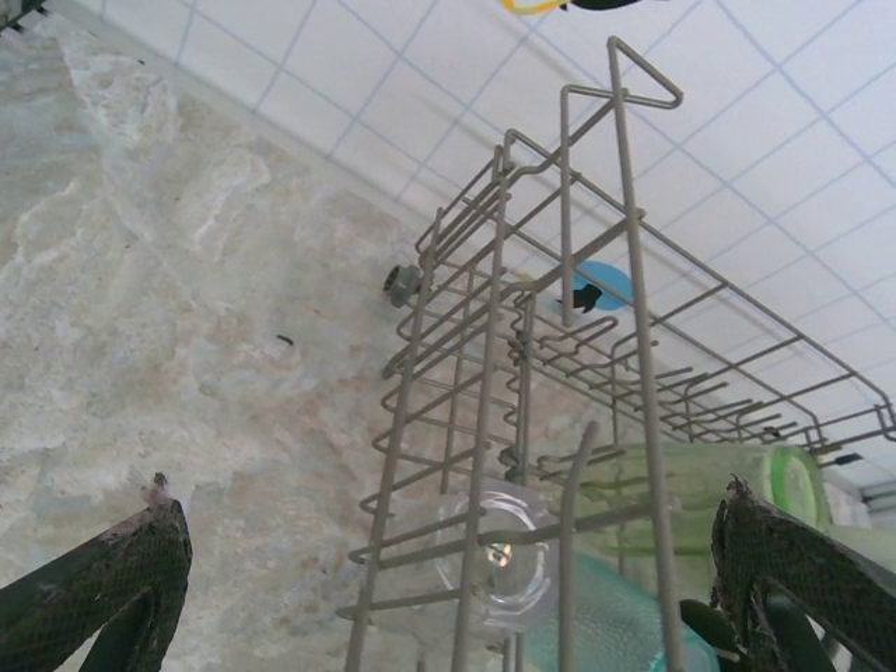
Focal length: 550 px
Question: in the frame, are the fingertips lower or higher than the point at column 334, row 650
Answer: Higher.

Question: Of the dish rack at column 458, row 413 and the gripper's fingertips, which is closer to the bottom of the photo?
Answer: The gripper's fingertips.

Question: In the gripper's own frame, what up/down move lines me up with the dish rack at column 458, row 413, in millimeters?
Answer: Down by 183 millimetres.

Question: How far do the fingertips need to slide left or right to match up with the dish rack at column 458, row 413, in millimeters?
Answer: Right by 7 millimetres.

